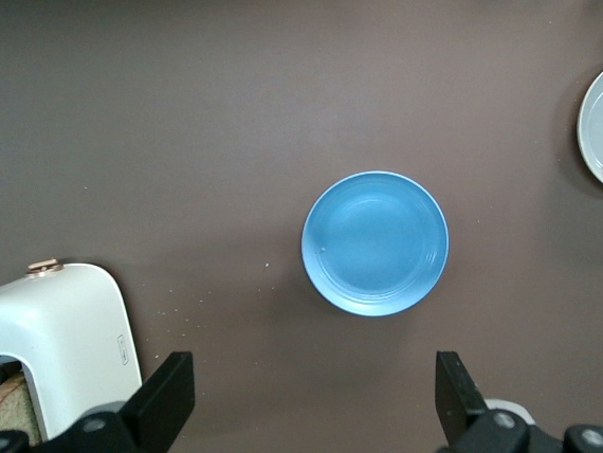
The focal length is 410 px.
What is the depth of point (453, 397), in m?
0.124
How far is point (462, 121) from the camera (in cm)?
56.9
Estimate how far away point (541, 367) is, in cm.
61.3
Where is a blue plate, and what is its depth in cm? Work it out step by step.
Position in the image: (375, 243)
Edges: (323, 295), (427, 191)
Span in pixels = √((427 - 323)² + (295 - 191)²) = 147 px
True span ≈ 19.7 cm
Distance from the camera = focal length × true span / span in pixels = 410 × 19.7 / 147 = 54.9 cm
